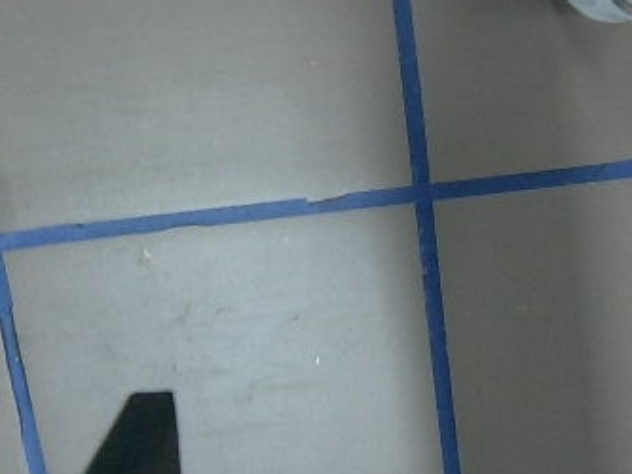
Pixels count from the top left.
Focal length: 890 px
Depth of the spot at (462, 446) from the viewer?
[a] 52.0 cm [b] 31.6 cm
[a]
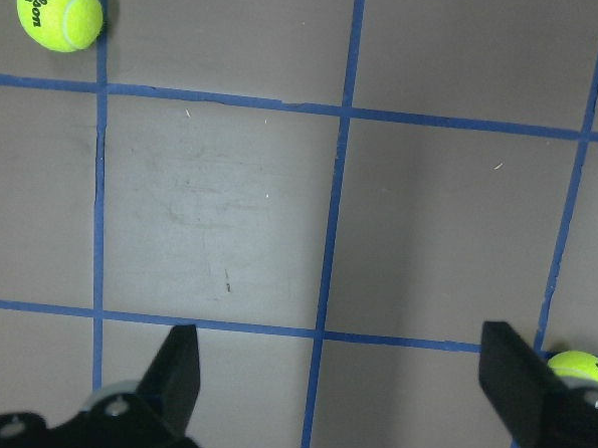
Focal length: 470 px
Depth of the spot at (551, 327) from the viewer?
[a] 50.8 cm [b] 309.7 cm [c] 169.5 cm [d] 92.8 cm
[a]
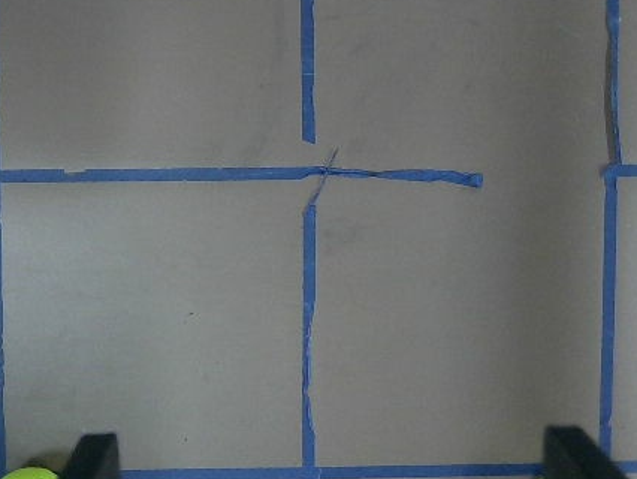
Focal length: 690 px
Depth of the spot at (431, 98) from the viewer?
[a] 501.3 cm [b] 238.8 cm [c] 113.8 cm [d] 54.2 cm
[d]
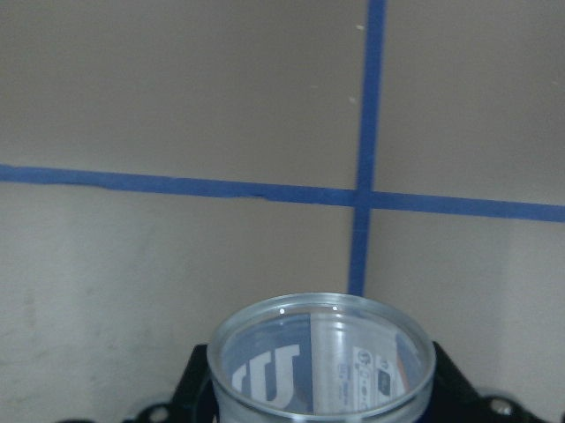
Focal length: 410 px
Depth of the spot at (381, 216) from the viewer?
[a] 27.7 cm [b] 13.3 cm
[a]
